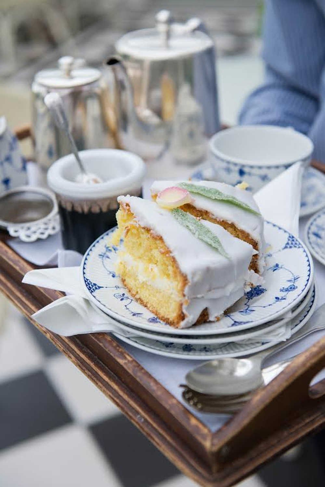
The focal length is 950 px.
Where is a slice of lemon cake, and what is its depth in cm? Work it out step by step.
Pixel: (179, 262)
Endpoints: (116, 218), (238, 298)
Span in the image = sqrt((238 - 116)^2 + (298 - 218)^2) = 146 px
Actual span: about 11.1 cm
Depth = focal length * actual span / span in the image = 950 * 11.1 / 146 = 72.2 cm
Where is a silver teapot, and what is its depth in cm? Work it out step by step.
Pixel: (166, 89)
Endpoints: (165, 10), (174, 159)
Span in the image = sqrt((174 - 165)^2 + (159 - 10)^2) = 149 px
Actual span: about 16.0 cm
Depth = focal length * actual span / span in the image = 950 * 16.0 / 149 = 102.0 cm
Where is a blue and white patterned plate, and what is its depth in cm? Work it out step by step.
Pixel: (240, 315)
Endpoints: (86, 292), (310, 282)
Span in the image = sqrt((310 - 86)^2 + (292 - 282)^2) = 224 px
Actual span: about 17.6 cm
Depth = focal length * actual span / span in the image = 950 * 17.6 / 224 = 74.6 cm
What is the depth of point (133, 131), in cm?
101.9
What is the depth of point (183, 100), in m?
1.017
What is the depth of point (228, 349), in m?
0.702
